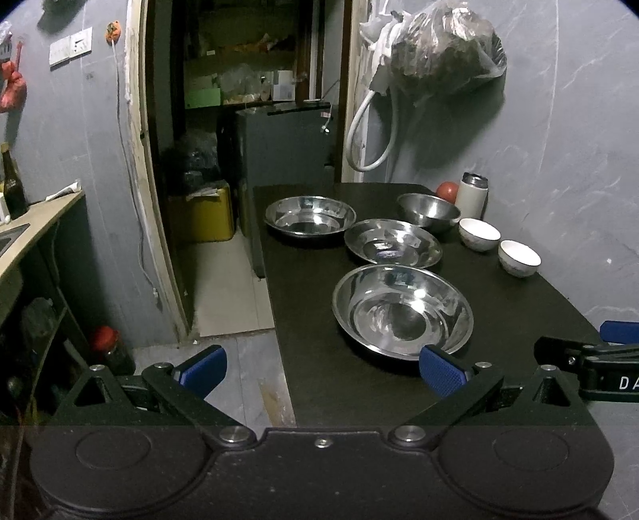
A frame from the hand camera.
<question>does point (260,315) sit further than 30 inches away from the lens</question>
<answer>Yes</answer>
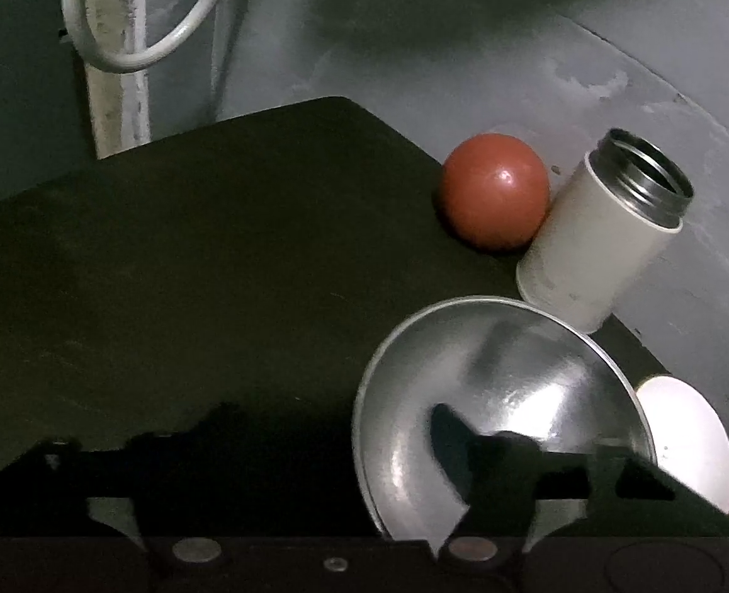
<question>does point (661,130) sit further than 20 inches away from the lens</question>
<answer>No</answer>
